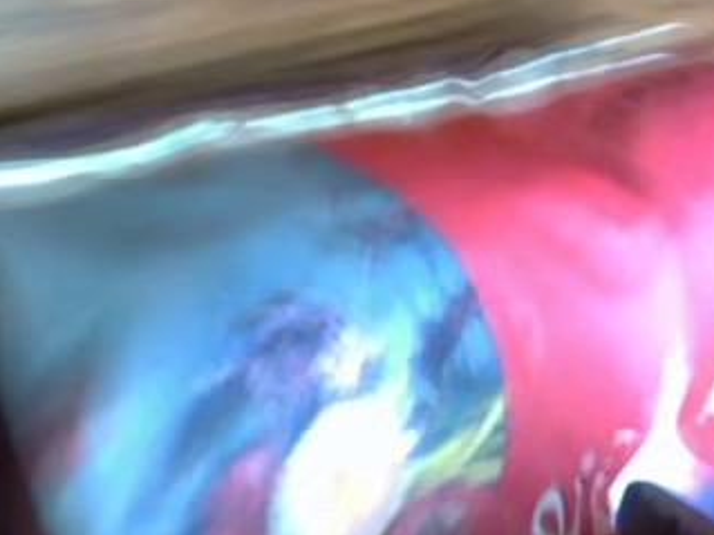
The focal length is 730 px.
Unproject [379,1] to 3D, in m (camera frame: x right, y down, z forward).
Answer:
(0.003, -0.039, 0.107)

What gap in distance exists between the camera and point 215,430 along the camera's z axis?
8.2 centimetres

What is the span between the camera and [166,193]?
0.090 meters

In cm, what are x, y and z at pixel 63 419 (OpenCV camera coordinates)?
(-3.1, 1.6, 7.4)

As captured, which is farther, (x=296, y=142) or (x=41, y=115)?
(x=296, y=142)

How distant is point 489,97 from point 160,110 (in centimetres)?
6.0

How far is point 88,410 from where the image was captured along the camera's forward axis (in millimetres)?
75

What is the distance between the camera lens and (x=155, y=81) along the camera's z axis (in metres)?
0.090

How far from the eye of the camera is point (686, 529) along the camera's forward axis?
8.3cm

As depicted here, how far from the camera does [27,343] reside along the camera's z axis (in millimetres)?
74

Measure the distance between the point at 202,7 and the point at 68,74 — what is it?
0.019 meters

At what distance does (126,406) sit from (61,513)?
0.041 ft

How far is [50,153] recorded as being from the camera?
83 millimetres

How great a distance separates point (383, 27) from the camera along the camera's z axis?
11.0cm

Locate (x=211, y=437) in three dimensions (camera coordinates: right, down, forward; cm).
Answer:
(-1.7, 1.9, 8.2)

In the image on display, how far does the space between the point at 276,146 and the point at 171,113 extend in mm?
16

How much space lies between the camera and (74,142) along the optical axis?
8.5 cm
